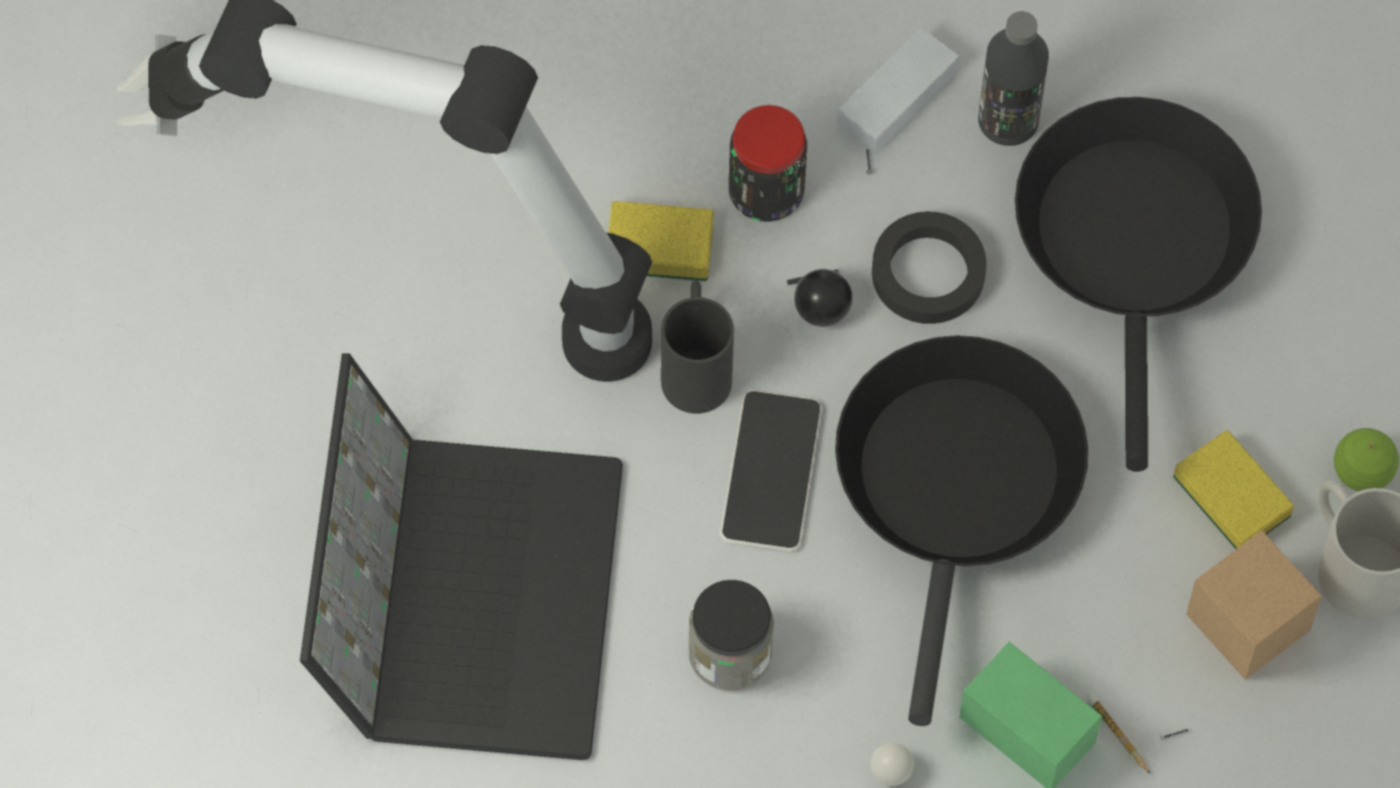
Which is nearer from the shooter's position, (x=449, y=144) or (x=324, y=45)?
(x=324, y=45)

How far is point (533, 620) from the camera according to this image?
4.500 meters

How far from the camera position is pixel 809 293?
460.2 cm

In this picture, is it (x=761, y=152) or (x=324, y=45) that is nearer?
(x=324, y=45)

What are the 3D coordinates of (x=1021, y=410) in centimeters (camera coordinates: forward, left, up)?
(460.5, -30.8, -1.6)

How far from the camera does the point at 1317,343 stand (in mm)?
4642

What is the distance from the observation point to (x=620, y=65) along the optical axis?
15.630 ft

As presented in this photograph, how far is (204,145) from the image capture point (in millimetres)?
4722

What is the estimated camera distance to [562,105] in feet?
15.566

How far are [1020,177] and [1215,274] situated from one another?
0.211 metres

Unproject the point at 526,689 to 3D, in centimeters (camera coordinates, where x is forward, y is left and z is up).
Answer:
(447.0, 16.1, -27.5)

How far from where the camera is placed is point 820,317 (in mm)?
4605

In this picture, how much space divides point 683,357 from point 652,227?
19.9 cm

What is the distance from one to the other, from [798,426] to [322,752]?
553 mm

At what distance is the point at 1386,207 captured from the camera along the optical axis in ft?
15.438

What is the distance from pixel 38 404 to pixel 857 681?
2.722ft

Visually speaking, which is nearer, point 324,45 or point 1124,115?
point 324,45
